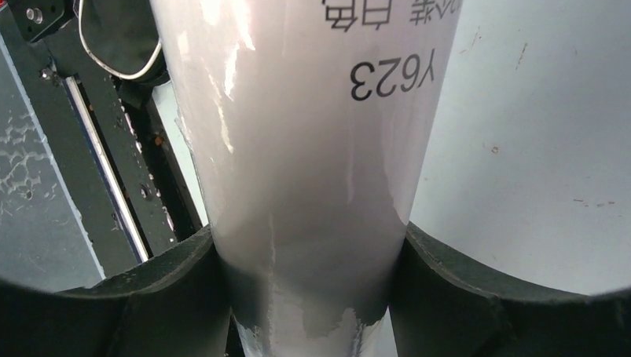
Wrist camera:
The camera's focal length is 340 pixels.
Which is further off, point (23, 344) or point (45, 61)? Point (45, 61)
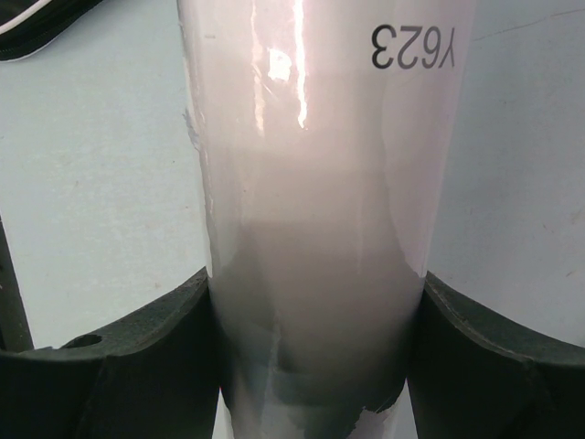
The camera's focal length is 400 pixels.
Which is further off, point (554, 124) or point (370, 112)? Point (554, 124)
